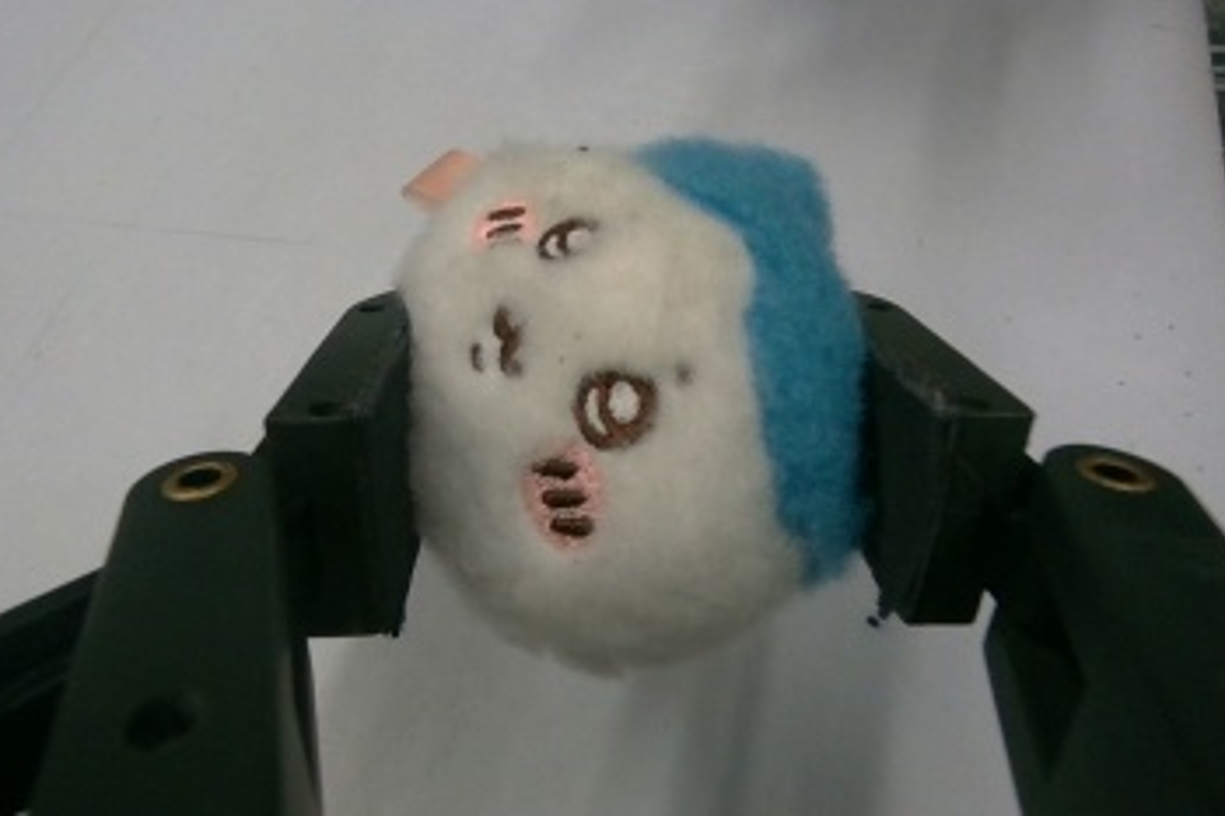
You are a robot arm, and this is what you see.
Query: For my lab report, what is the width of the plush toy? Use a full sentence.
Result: The real width of the plush toy is roughly 1.9 inches.
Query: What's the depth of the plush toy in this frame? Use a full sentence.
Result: The plush toy appears at a camera distance of 2.9 inches.
